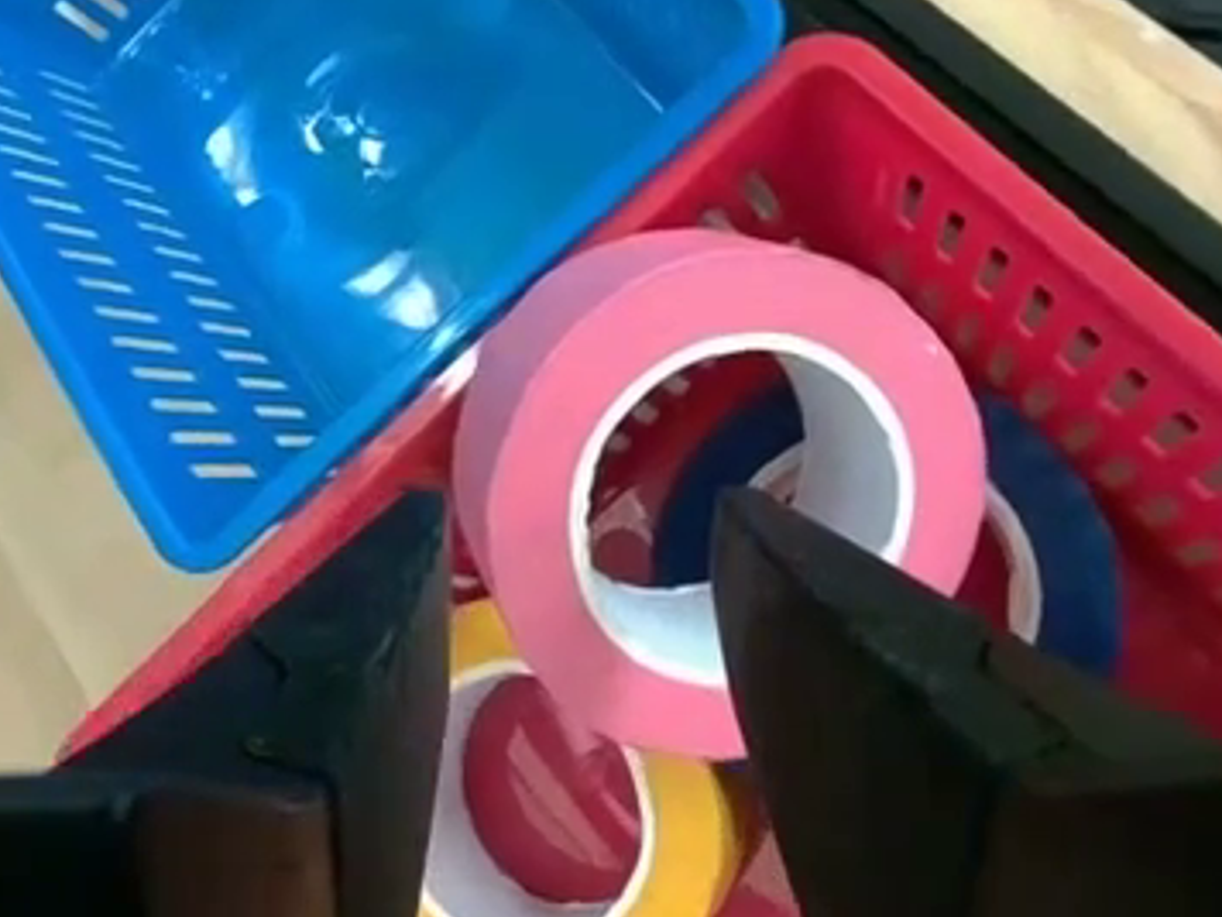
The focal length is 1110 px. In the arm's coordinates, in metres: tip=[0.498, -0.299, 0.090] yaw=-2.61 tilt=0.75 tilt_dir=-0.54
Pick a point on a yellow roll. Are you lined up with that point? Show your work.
Yellow roll: at (688, 856)
Going straight down, the gripper lands at: (762, 581)
Error right in the image ≈ -0.008 m
Error up in the image ≈ -0.039 m
Image right, in the arm's axes = (cos(yaw), sin(yaw)) = (cos(-2.61), sin(-2.61)) = (-0.862, -0.507)
Image up, in the arm's axes = (-sin(yaw), cos(yaw)) = (0.507, -0.862)
Move = error right × image right + error up × image up = -0.008 × (-0.862, -0.507) + (-0.039) × (0.507, -0.862) = (-0.013, 0.038) m
Goal = tip + move = (0.498, -0.299) + (-0.013, 0.038) = (0.485, -0.261) m
Length of the move = √((-0.013)² + 0.038²) = 0.040 m
Lined up (within 0.02 m)? 0.040 ≥ 0.02, so no
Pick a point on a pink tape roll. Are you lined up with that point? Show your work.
Pink tape roll: at (671, 300)
Going straight down, the gripper lands at: (762, 581)
Error right in the image ≈ 0.006 m (measured in the arm's xy plane; from this camera angle, the point appears left of the landing spot)
Error up in the image ≈ 0.026 m
Image right, in the arm's axes = (cos(yaw), sin(yaw)) = (cos(-2.61), sin(-2.61)) = (-0.862, -0.507)
Image up, in the arm's axes = (-sin(yaw), cos(yaw)) = (0.507, -0.862)
Move = error right × image right + error up × image up = 0.006 × (-0.862, -0.507) + 0.026 × (0.507, -0.862) = (0.008, -0.025) m
Goal = tip + move = (0.498, -0.299) + (0.008, -0.025) = (0.506, -0.324) m
Length of the move = √(0.008² + (-0.025)²) = 0.026 m
Lined up (within 0.02 m)? 0.026 ≥ 0.02, so no
